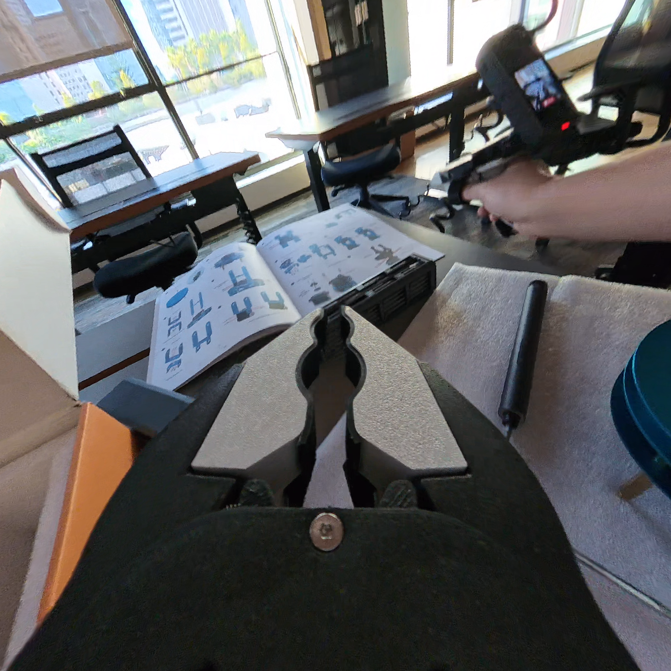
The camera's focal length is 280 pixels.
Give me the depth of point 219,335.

roughly 13 inches

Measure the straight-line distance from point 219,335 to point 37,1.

roughly 133 inches

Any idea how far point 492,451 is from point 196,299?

roughly 18 inches

